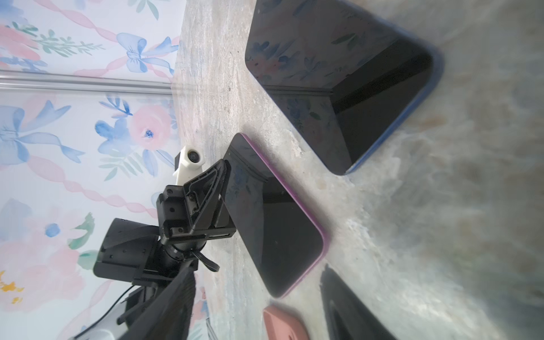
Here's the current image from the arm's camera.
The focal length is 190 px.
<question>The spot at [316, 236] is it farther from camera than the spot at [476, 118]? (Y/N)</question>
<answer>Y</answer>
<question>The spot at [45, 242] is it farther from camera than the spot at [399, 199]? (Y/N)</question>
<answer>Y</answer>
<question>The spot at [373, 208] is it farther from camera than the spot at [221, 81]? (Y/N)</question>
<answer>N</answer>
<question>Next, the distance between the spot at [45, 242] and the spot at [121, 17]. Measure in centimetres.</question>
<answer>approx. 52.5 cm</answer>
<question>What depth would a depth sensor at the camera report for the spot at [121, 17]? Measure in centimetres.</question>
<answer>approx. 40.2 cm</answer>
<question>distance from the spot at [221, 81] to the spot at [316, 236]? Measure in centimetres.</question>
<answer>approx. 22.9 cm</answer>
